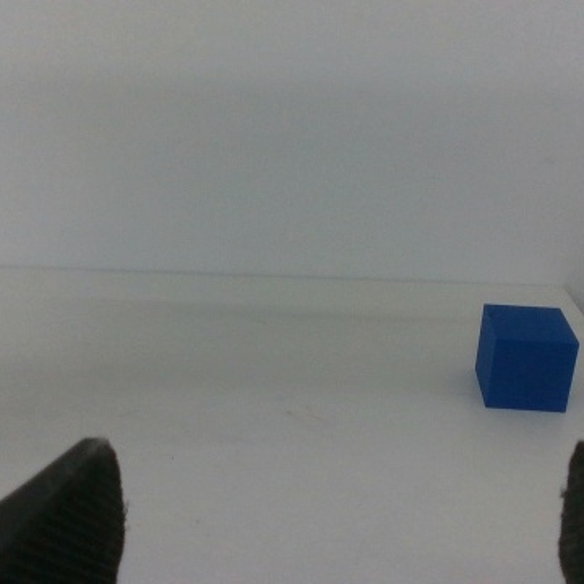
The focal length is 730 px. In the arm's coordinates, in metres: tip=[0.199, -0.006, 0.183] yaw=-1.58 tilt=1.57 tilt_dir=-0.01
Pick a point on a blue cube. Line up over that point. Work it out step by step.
Blue cube: at (526, 343)
Where the gripper would land: below the image
Gap right in the image ~ 0.134 m
Gap up in the image ~ 0.326 m
Image right, in the arm's axes = (cos(yaw), sin(yaw)) = (cos(-1.58), sin(-1.58)) = (-0.009, -1.000)
Image up, in the arm's axes = (-sin(yaw), cos(yaw)) = (1.000, -0.009)
Move = gap right * image right + gap up * image up = 0.134 * (-0.009, -1.000) + 0.326 * (1.000, -0.009) = (0.325, -0.137) m
Target = tip + move = (0.199, -0.006) + (0.325, -0.137) = (0.524, -0.143) m
Distance to move = sqrt(0.325**2 + (-0.137)**2) = 0.353 m
Lined up before the move (within 0.02 m)? 0.353 >= 0.02, so no
